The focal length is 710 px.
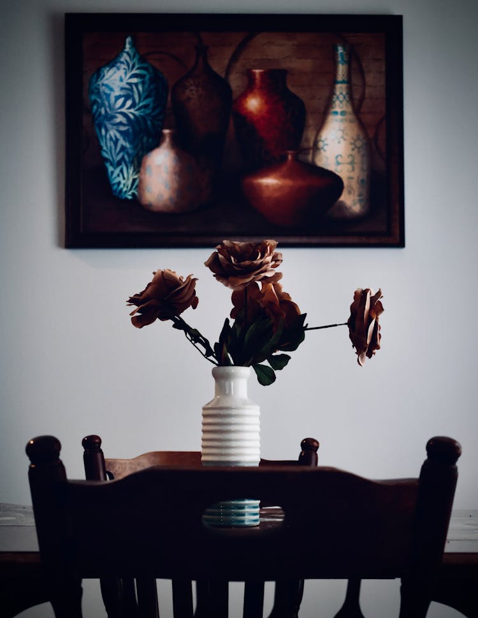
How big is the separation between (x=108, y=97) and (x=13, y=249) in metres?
0.53

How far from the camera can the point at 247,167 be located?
82.4 inches

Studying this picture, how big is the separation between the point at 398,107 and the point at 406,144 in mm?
111

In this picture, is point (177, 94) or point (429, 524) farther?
point (177, 94)

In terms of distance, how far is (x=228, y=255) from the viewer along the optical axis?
1.06 metres

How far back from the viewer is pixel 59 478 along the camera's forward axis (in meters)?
0.59

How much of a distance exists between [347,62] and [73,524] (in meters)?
1.82

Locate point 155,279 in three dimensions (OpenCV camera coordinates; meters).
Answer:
(-0.13, -0.05, 1.10)

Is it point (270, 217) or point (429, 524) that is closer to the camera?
point (429, 524)

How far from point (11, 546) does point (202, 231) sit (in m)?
1.08

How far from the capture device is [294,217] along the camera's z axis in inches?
81.4

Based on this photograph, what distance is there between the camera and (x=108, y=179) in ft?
6.84

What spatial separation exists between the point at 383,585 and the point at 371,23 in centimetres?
161

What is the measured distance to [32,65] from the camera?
83.6 inches

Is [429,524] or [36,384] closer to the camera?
[429,524]

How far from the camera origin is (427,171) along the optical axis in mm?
2105

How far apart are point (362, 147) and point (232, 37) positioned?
1.65ft

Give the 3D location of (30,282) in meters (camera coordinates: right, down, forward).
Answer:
(-0.61, -0.08, 2.07)

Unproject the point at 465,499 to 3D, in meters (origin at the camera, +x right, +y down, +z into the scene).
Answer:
(0.64, 0.54, 2.00)

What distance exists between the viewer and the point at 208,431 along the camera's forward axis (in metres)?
1.05

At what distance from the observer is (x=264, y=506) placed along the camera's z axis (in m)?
1.23
